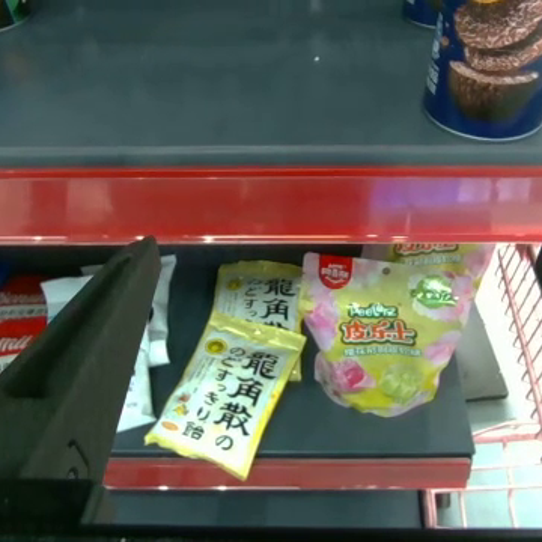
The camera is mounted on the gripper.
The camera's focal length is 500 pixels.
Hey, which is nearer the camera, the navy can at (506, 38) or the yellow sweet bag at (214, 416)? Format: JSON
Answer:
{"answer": "navy can"}
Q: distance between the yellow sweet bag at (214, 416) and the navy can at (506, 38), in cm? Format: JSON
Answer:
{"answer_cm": 49.6}
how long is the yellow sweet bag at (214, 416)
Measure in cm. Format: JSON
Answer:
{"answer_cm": 18.1}
